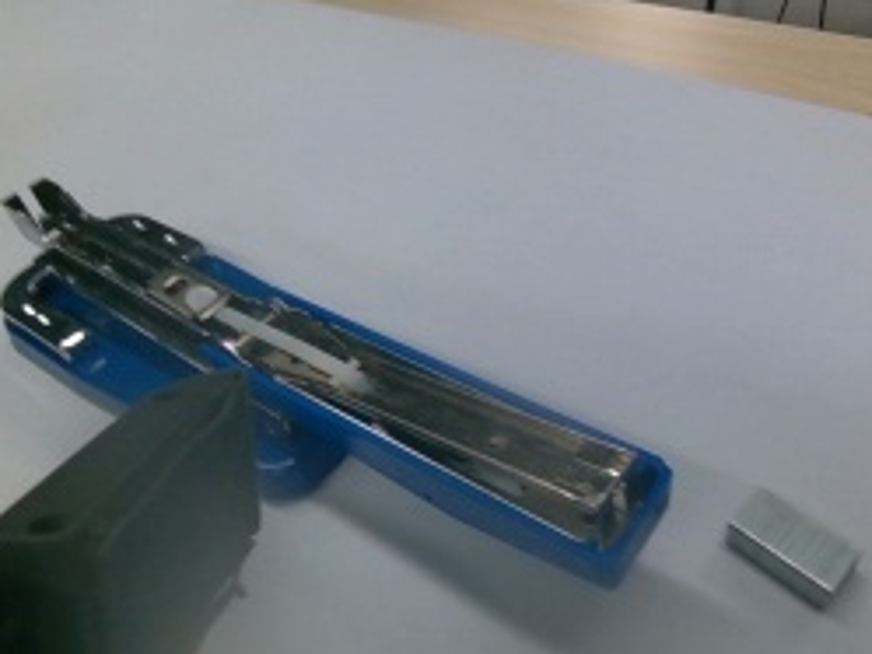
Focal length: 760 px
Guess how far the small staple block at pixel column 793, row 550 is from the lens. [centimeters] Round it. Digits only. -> 16
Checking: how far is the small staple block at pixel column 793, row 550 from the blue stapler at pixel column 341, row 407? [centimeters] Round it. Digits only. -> 10
